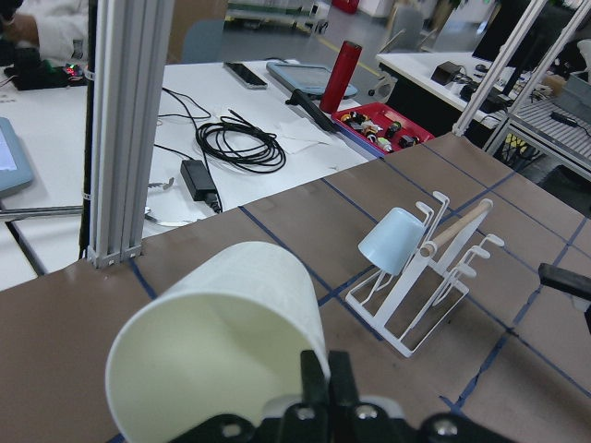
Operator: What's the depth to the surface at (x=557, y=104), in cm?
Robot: About 218.0 cm.
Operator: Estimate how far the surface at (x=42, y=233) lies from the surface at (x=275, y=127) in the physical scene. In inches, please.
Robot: About 27.4 in.
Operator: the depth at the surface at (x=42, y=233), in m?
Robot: About 0.689 m.
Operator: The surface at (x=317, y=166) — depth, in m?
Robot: About 1.135 m.
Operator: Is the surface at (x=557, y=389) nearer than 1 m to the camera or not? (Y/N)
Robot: Y.
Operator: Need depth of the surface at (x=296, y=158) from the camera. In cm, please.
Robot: About 113.4 cm.
